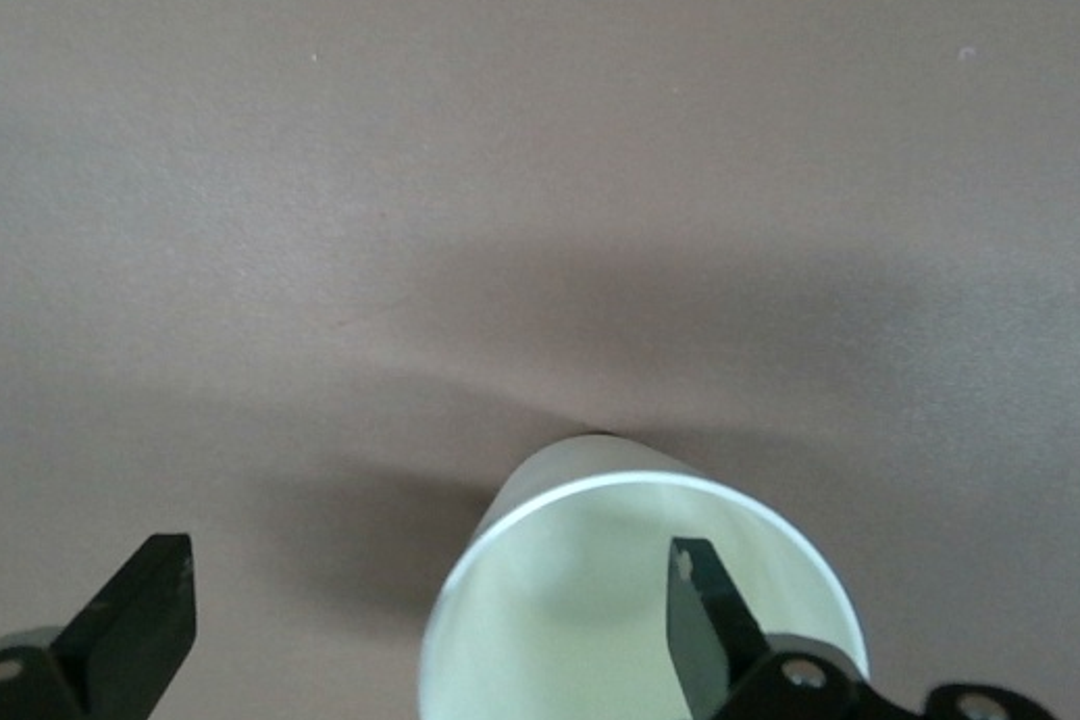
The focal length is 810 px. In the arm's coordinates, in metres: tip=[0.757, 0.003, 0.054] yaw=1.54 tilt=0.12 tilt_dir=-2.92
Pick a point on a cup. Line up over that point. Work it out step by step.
Cup: pixel (546, 669)
Where the gripper would land: (430, 582)
Gap right in the picture ≈ 0.024 m
Gap up in the picture ≈ -0.032 m
Picture right, in the arm's axes = (cos(yaw), sin(yaw)) = (cos(1.54), sin(1.54)) = (0.031, 1.000)
Picture up, in the arm's axes = (-sin(yaw), cos(yaw)) = (-1.000, 0.031)
Move = gap right * picture right + gap up * picture up = 0.024 * (0.031, 1.000) + (-0.032) * (-1.000, 0.031) = (0.033, 0.023) m
Goal = tip + move = (0.757, 0.003) + (0.033, 0.023) = (0.790, 0.026) m
Distance to move = sqrt(0.033^2 + 0.023^2) = 0.040 m
Lined up before the move (within 0.02 m)? 0.040 >= 0.02, so no
